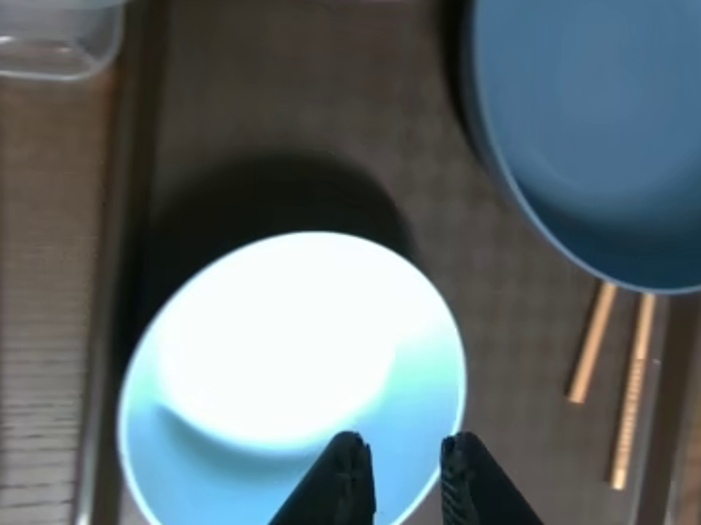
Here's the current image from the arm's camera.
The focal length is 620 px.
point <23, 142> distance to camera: 216 millimeters.
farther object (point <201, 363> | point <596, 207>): Point <596, 207>.
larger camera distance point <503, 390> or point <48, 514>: Point <503, 390>.
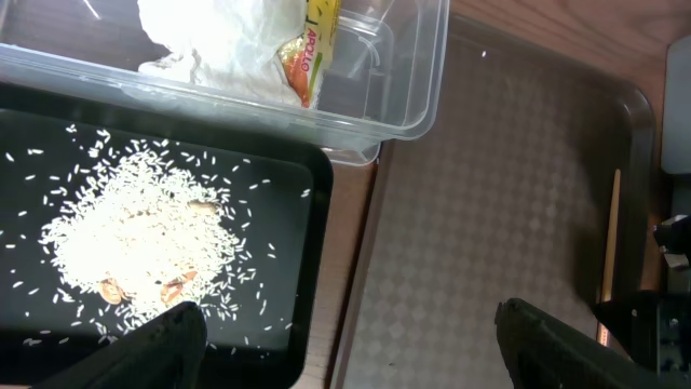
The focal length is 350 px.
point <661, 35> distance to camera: 419 millimeters.
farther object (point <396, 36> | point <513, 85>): Point <513, 85>.
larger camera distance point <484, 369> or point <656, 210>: Point <656, 210>.
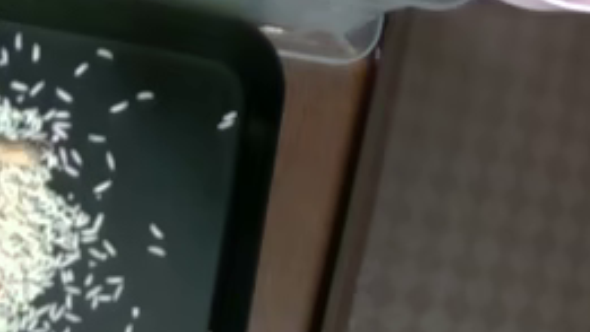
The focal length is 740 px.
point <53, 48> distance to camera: 294 millimeters.
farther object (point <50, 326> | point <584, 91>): Point <584, 91>.
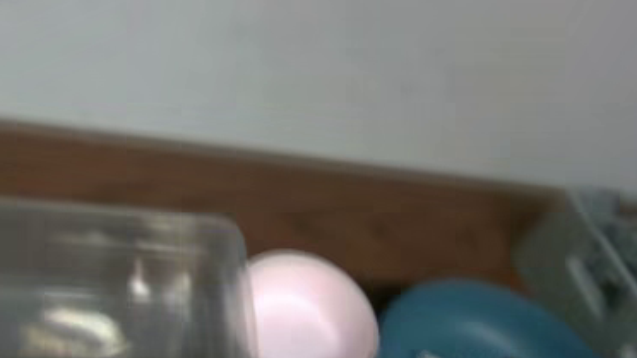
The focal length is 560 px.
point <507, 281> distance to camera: 612 millimeters.
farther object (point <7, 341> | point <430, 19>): Point <430, 19>.
